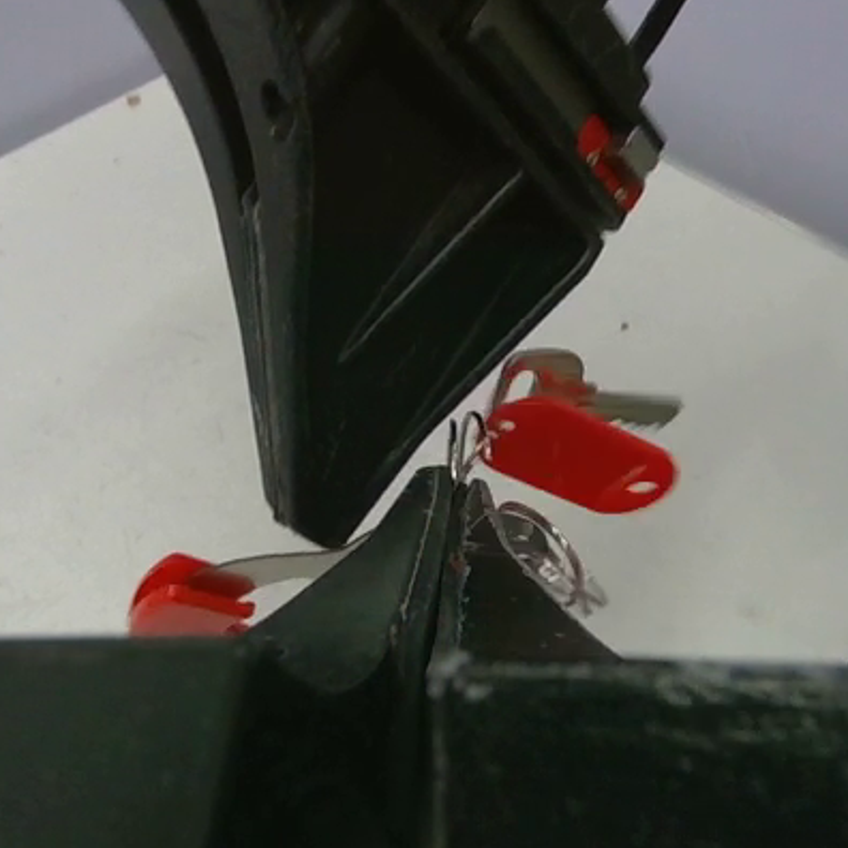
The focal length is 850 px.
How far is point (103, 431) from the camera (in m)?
0.516
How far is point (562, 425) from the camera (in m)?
0.152
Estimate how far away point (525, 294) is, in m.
0.156
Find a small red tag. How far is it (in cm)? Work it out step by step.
Pixel: (553, 446)
Opposite edges: (561, 498), (595, 417)
Span in pixels = √((595 − 561)² + (498 − 417)²) = 88 px
Actual span ≈ 1.7 cm
Depth = focal length × actual span / span in pixels = 850 × 1.7 / 88 = 16.4 cm
